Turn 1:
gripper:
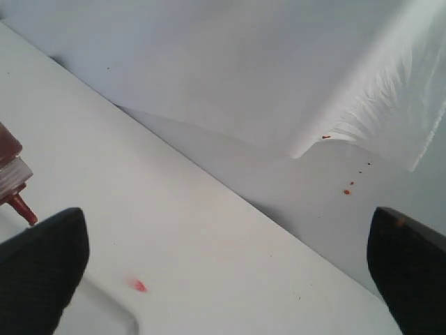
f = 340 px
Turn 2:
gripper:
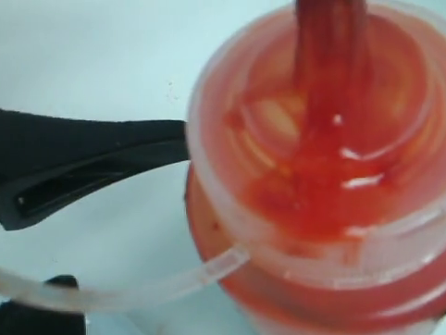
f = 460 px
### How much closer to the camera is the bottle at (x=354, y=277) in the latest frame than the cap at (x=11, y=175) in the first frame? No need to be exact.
0.20 m

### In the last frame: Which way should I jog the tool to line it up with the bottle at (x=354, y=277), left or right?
Right

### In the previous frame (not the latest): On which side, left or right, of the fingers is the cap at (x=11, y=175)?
Left

